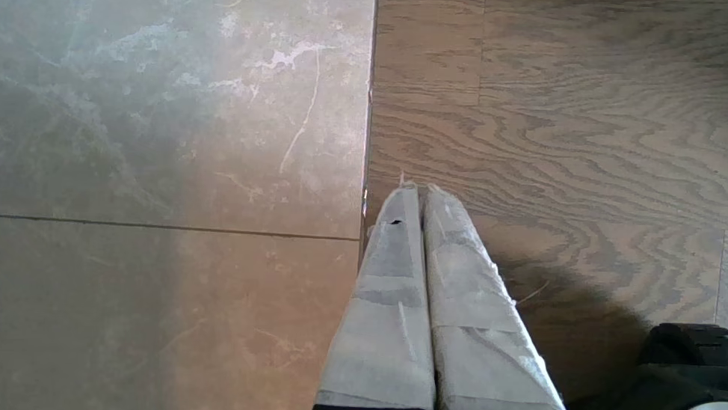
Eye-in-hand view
Using depth, how far is pixel (494, 120) from pixel (719, 362)? (in inches) Answer in a sentence. -> The 3D distance between pixel (494, 120) and pixel (719, 362) comes to 13 inches.
Give me the range from the camera to pixel (173, 14). (in inches) Answer in a sentence. -> Relative to the camera, pixel (173, 14) sits at a depth of 24 inches.
Tell me the distance from the viewpoint to pixel (243, 102). (in inches) Answer in a sentence. -> In this image, the depth of pixel (243, 102) is roughly 23 inches.
Need depth of pixel (494, 120) from the camera. (in inches) Answer in a sentence. -> In this image, the depth of pixel (494, 120) is roughly 23 inches.
how far apart pixel (65, 179) and pixel (28, 153)
(in inches) Answer in a sentence. -> Going straight from pixel (65, 179) to pixel (28, 153) covers 2 inches.
